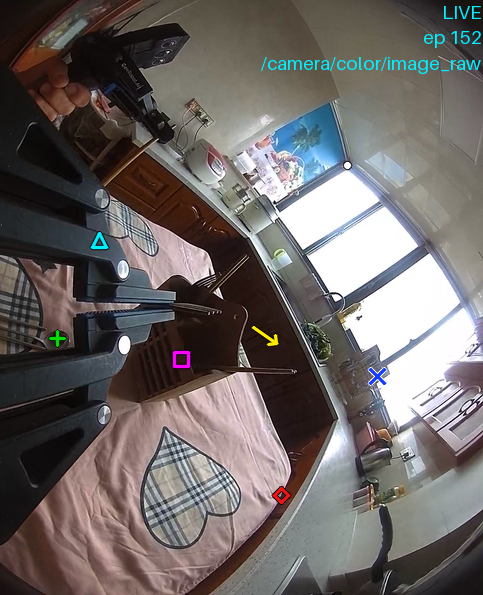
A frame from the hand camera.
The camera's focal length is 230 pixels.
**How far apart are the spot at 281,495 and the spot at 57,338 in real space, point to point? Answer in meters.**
0.7 m or so.

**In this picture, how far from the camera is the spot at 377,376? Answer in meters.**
Approximately 1.4 m.

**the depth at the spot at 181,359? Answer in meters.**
I'd estimate 0.3 m.

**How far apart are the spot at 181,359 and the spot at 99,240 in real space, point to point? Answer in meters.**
Close to 0.2 m.

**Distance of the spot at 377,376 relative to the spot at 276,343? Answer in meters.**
It comes to 0.8 m.

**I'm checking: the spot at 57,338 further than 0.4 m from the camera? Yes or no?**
no

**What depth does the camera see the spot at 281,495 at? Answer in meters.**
0.5 m.

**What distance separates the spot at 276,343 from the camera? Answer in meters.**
About 1.4 m.

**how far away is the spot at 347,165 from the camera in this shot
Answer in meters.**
2.1 m or so.

